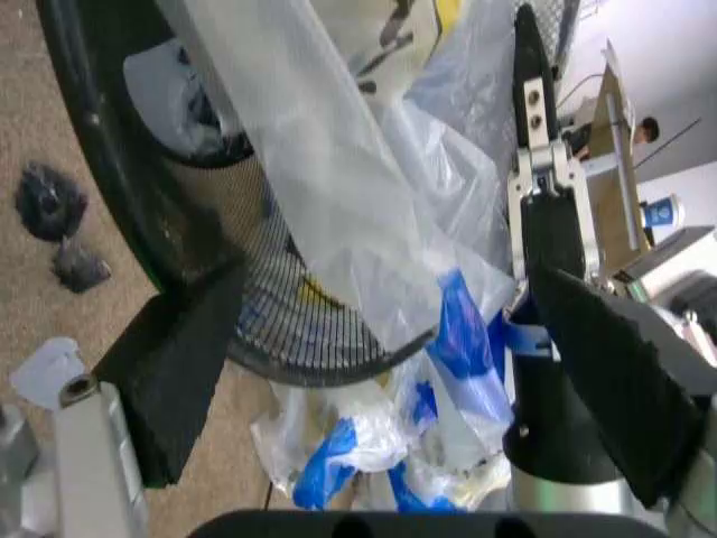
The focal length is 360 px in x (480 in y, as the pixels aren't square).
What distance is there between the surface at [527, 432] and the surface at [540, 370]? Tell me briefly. Roughly 3 centimetres in a straight line.
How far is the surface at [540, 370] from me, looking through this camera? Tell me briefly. Looks like 20 centimetres.
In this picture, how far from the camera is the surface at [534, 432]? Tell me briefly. The depth is 20 centimetres.
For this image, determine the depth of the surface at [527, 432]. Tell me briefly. 21 centimetres, roughly.
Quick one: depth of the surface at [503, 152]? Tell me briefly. Roughly 21 centimetres from the viewpoint.
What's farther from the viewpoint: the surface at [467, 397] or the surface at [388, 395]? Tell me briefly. I'd go with the surface at [388, 395].
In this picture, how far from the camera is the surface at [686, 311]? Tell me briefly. It's roughly 17 centimetres from the lens.
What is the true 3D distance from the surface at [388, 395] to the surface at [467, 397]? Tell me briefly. The distance is about 52 centimetres.
